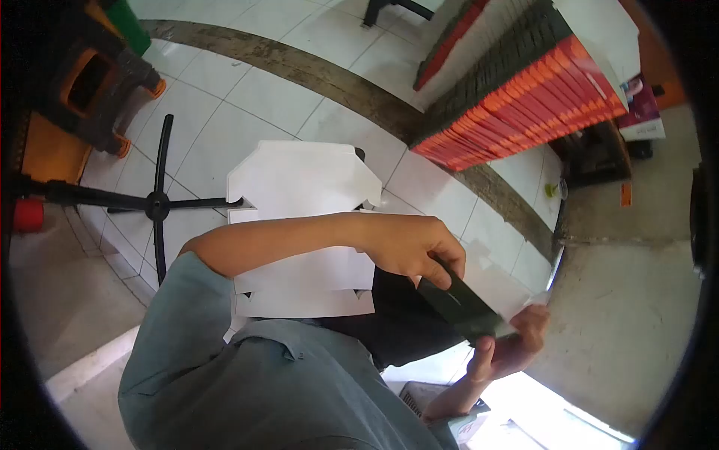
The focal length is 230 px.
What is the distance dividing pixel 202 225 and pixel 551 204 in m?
1.31

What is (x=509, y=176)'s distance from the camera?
2.675ft

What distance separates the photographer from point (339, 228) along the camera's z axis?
21.6cm

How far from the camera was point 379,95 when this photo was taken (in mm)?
637

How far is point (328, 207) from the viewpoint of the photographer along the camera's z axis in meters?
0.41

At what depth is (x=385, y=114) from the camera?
0.64m

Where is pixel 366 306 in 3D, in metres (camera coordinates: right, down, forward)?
(0.016, 0.171, 0.448)

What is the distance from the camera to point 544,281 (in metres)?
0.76

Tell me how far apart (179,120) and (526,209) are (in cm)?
128.9

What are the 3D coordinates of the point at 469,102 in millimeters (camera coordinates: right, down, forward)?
(201, -217, 340)

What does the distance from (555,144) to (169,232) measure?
1518mm

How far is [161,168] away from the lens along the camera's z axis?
49.6cm

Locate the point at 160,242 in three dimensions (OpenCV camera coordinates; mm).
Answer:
(-591, 60, 493)

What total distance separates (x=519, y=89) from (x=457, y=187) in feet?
1.53

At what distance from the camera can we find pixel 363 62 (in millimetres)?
636

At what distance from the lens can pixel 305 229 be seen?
8.74 inches

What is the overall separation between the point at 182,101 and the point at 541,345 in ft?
3.28

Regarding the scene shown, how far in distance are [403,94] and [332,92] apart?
228 millimetres
